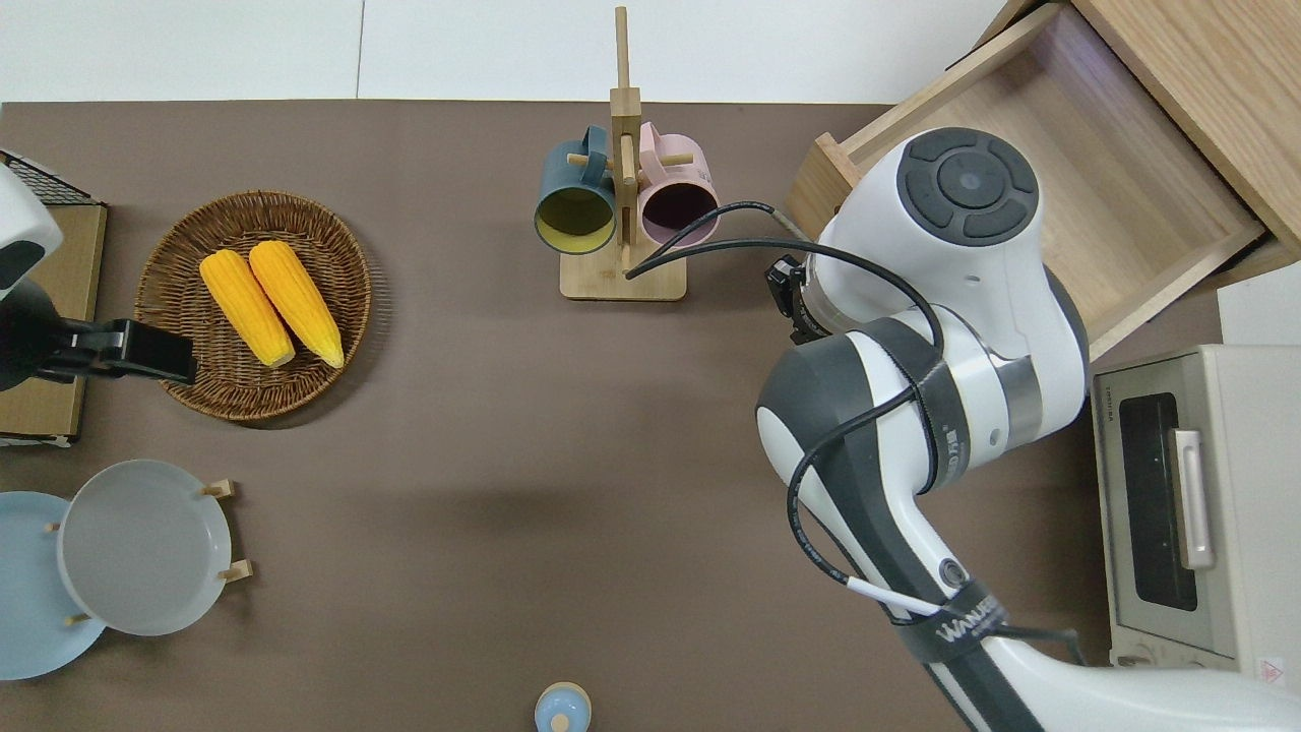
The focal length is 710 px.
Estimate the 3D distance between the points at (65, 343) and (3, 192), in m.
0.10
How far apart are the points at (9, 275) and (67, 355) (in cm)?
8.7
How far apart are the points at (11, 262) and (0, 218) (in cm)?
2.2
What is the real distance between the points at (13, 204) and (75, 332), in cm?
10.6
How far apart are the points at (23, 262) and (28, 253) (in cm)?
0.6
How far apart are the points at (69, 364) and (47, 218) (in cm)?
12.7
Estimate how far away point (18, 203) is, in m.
0.35
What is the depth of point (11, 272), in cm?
35.6
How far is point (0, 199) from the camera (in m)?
0.35
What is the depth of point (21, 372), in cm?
40.3
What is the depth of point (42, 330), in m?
0.41
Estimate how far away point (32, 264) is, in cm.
36.2
